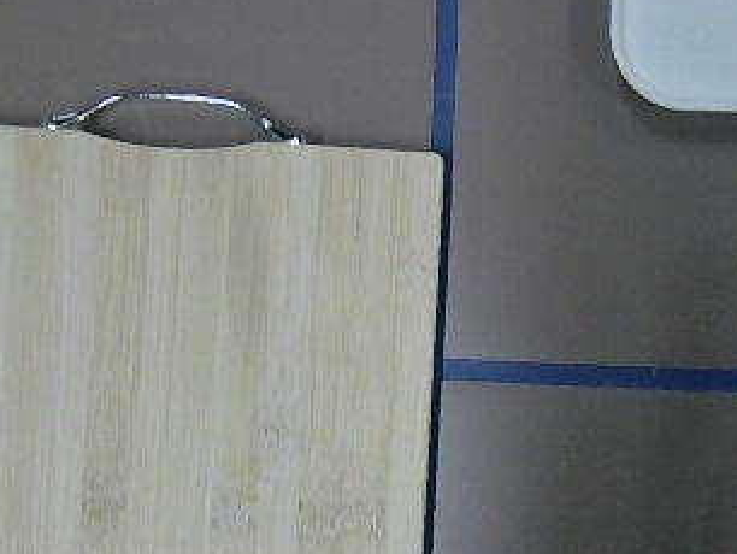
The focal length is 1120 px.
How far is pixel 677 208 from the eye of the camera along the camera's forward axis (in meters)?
0.492

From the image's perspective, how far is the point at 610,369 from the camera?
49.3 cm

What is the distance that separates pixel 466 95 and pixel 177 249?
0.144 m

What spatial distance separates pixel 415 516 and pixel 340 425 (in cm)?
5.2

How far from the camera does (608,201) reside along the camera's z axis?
0.496 m

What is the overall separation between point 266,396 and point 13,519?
0.124 meters

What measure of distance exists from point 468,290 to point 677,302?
0.095 metres

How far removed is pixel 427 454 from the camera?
49.7 centimetres

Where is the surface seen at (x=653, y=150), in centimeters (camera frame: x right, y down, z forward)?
(12.8, -5.7, 49.4)

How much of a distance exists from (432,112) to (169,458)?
193mm

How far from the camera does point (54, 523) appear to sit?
506 millimetres

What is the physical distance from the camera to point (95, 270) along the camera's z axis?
1.668ft

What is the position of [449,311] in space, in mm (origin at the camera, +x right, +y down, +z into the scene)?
(36, 16, 502)

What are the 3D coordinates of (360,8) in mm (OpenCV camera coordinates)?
(-3, -119, 511)

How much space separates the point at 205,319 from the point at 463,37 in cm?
16.9

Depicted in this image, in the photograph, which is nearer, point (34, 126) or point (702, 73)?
point (702, 73)

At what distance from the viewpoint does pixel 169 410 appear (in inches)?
19.78

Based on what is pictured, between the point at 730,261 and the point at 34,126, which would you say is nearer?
the point at 730,261

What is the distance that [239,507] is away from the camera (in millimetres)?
498

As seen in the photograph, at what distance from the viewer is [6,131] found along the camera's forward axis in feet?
1.697
